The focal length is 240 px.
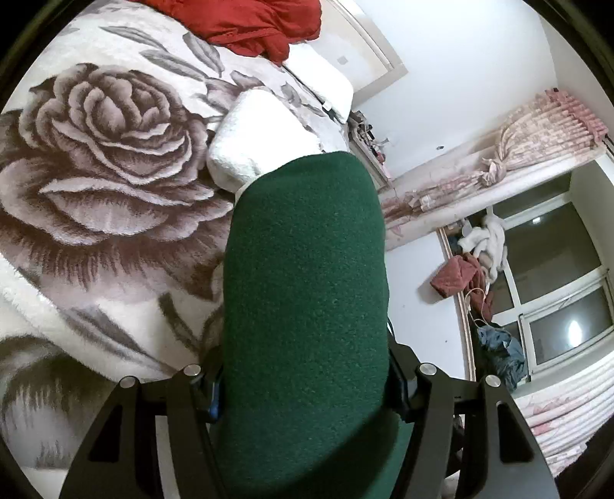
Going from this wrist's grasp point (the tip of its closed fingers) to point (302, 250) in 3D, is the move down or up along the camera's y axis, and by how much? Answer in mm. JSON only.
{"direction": "up", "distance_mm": 39}

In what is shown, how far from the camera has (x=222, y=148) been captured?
1.008 ft

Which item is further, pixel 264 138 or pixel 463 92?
pixel 463 92

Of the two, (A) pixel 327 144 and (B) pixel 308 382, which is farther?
(A) pixel 327 144

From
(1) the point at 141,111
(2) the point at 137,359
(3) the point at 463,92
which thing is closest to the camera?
(2) the point at 137,359

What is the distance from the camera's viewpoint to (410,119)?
55.33 inches

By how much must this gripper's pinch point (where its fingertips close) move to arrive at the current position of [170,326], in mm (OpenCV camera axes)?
(-158, 40, 105)

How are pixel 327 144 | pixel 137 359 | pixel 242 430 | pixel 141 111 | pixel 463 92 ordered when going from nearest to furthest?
pixel 242 430 → pixel 137 359 → pixel 141 111 → pixel 327 144 → pixel 463 92

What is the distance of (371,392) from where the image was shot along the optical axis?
0.239 ft

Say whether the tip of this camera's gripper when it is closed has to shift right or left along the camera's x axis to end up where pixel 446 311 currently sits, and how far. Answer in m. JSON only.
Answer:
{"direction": "right", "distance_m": 0.804}

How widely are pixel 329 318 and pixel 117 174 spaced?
0.317 meters

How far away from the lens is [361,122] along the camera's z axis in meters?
1.333

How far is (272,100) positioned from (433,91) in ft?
4.948

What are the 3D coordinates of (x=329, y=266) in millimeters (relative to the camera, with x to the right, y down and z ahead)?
(8, 2, 89)

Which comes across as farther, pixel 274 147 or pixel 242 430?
pixel 274 147

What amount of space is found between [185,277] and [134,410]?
0.245 meters

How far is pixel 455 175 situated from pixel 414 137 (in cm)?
52.2

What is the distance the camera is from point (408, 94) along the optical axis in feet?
4.035

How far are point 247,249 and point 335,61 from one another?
1524mm

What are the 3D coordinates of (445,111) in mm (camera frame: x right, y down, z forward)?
(1041, -1139, 1290)

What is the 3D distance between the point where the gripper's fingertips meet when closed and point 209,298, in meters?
0.206

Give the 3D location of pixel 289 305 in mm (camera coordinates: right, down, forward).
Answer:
(-6, 15, 82)

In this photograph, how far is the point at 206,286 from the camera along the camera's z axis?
0.962 feet

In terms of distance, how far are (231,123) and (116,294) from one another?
0.310m

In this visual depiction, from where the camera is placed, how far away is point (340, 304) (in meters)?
0.083

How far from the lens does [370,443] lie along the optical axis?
0.065 meters

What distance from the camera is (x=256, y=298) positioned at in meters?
0.085
